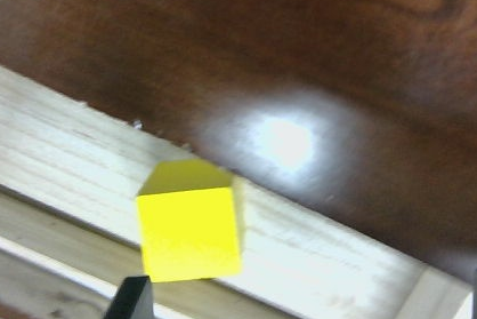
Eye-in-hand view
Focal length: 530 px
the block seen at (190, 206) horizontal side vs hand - left
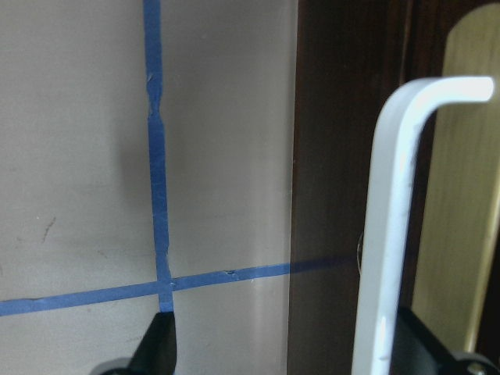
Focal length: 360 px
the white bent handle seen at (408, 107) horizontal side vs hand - right
